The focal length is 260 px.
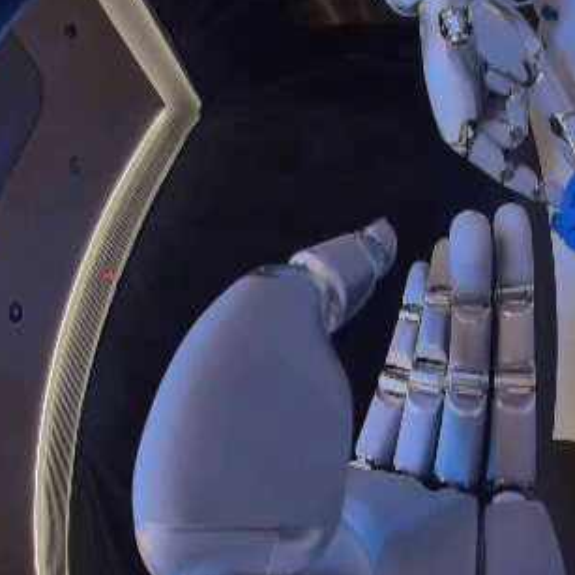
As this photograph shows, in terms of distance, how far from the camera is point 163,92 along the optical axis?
4.852ft

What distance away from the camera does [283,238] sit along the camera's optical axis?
87.9cm

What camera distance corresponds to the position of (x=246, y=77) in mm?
1440

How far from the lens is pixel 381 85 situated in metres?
0.937

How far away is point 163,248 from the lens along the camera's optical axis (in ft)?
3.815

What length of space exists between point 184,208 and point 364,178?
852mm

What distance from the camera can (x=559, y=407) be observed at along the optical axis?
126 millimetres

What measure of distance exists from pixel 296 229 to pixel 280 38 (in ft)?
3.406

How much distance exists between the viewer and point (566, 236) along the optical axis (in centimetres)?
13.3

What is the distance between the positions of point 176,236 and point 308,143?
671 mm

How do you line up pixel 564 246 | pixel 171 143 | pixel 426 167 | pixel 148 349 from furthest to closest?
1. pixel 171 143
2. pixel 148 349
3. pixel 426 167
4. pixel 564 246

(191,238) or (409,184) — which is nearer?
(409,184)

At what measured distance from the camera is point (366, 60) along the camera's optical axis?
1.030 metres

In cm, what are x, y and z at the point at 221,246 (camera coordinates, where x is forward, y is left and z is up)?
(99.6, 25.9, 13.1)

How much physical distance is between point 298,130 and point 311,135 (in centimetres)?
8.3

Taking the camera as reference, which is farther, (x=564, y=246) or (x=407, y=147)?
(x=407, y=147)

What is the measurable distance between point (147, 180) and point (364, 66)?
4.093 feet

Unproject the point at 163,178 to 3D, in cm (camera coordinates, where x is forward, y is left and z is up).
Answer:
(141.4, 74.9, 51.8)

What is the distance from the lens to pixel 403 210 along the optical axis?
28.28 inches

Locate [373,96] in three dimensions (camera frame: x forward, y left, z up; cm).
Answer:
(93.3, -33.1, 66.2)

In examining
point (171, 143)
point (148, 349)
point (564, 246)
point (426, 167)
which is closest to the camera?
point (564, 246)

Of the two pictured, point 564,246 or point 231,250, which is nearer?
point 564,246

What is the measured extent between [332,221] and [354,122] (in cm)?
39.1
